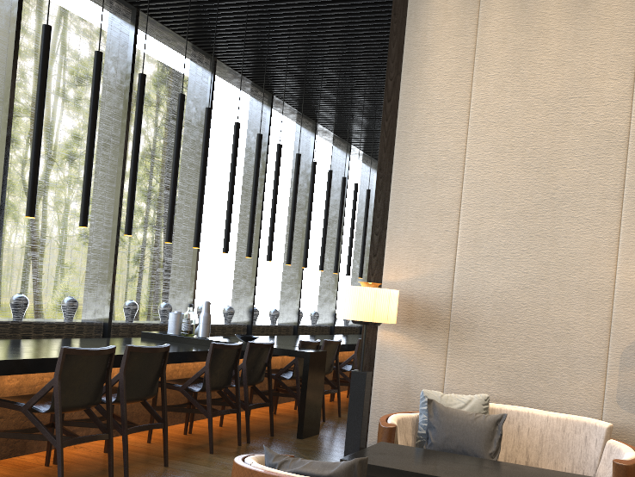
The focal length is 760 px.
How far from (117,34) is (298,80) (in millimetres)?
2626

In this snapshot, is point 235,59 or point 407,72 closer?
point 407,72

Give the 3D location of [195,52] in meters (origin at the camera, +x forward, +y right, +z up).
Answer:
(9.02, -1.40, 2.13)

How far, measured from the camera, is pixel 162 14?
7.97m

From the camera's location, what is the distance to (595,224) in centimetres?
455

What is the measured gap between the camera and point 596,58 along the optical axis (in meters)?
4.66

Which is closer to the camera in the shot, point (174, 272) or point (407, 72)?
point (407, 72)

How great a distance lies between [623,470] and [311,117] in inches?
342

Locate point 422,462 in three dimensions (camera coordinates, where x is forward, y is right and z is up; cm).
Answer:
(338, 48, -102)

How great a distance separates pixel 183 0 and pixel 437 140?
362 centimetres

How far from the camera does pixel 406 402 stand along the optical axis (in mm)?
4875

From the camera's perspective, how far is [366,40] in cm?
817

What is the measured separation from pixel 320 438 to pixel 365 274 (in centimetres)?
807

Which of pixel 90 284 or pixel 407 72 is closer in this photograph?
pixel 407 72

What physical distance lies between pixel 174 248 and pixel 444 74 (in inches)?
180

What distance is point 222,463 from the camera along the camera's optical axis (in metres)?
5.27

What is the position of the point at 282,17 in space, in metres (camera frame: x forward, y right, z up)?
(7.76, -0.34, 2.17)

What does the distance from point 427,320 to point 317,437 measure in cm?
223

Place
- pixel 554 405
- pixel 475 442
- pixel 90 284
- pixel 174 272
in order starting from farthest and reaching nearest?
1. pixel 174 272
2. pixel 90 284
3. pixel 554 405
4. pixel 475 442

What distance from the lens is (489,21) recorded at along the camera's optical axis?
4.95 metres

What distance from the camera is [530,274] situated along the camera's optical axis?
15.3 feet

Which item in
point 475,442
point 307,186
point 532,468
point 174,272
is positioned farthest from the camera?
point 307,186

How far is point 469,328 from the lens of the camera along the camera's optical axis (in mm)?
4770
